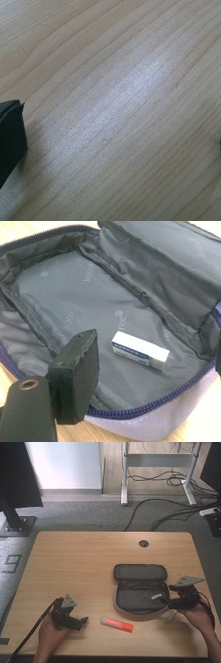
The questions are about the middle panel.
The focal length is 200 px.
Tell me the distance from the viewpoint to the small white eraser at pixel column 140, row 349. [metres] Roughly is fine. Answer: 0.15 m
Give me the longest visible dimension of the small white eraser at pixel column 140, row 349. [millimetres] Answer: 43 mm
